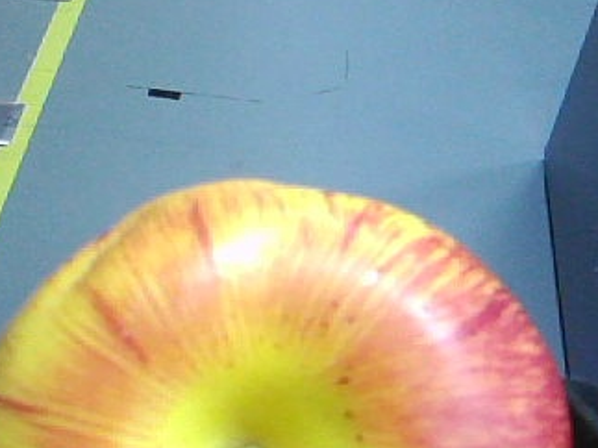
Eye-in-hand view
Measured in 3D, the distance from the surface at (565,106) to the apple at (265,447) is 1.6 m.
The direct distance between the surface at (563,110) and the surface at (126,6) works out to 1.0 m.
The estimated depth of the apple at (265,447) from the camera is 0.1 m.
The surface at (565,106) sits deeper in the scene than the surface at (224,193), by 1.5 m.
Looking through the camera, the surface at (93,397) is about 0.1 m away.
